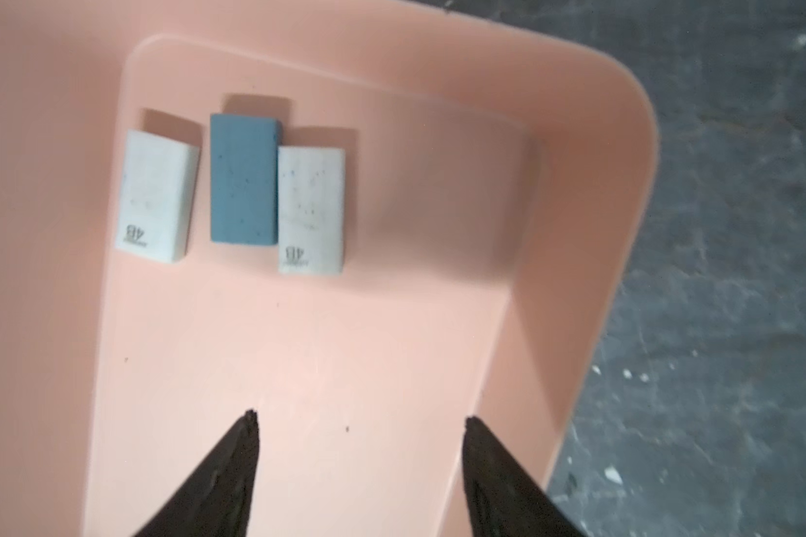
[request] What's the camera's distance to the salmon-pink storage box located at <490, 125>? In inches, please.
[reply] ~5.0 in
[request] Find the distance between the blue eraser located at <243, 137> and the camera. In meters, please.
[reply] ~0.120 m
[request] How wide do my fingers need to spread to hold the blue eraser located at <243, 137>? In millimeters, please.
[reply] ~24 mm
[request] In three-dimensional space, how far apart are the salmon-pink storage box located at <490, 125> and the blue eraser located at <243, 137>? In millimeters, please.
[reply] ~94 mm
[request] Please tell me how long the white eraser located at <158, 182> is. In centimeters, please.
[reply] ~4.4 cm
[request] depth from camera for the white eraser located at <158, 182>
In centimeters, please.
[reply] ~12.4 cm
